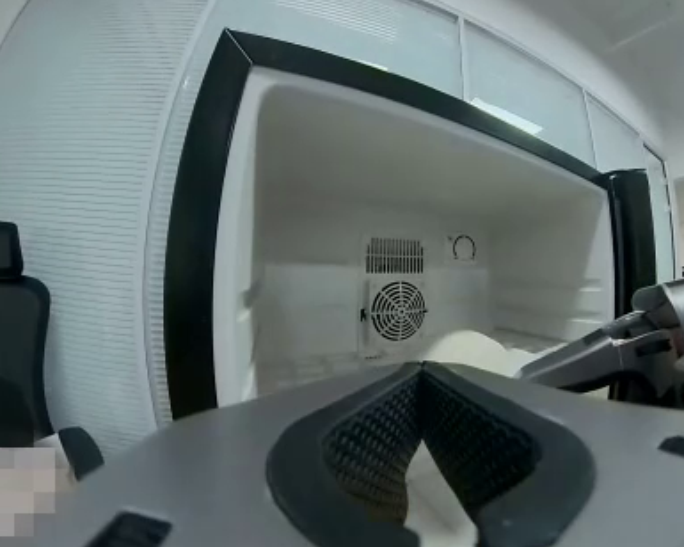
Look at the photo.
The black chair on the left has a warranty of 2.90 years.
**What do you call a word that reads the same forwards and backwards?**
A palindrome

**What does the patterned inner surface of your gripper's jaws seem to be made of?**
It seems to be made of dark, textured rubber or a similar soft plastic.

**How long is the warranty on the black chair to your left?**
The black chair's warranty is 2.90 years.

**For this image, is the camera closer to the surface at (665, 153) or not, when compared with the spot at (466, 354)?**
No

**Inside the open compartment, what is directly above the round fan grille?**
A rectangular slotted vent

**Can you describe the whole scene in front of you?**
You are facing an open, white-lined compartment with a black frame, which looks like a small refrigerator, with a vent and a round grille on its back wall. Your gripper is in the foreground, with another grey mechanical part reaching in from the right. A black chair stands on the left, and there are pale, glass-like panels behind the compartment.

